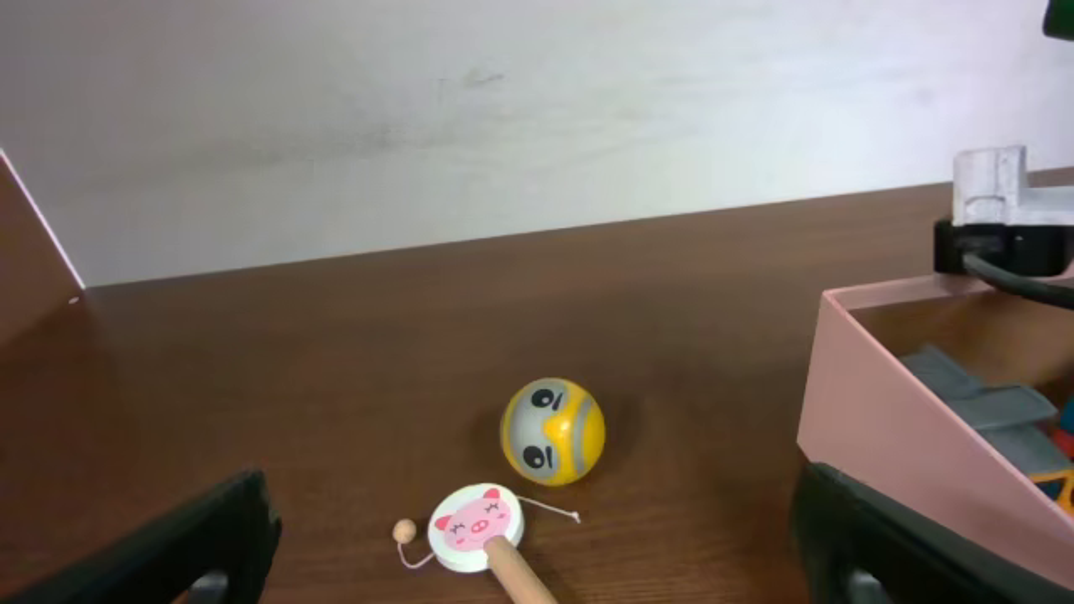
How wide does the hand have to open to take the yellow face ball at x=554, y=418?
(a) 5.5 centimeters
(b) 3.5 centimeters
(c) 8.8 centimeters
(a) 5.5 centimeters
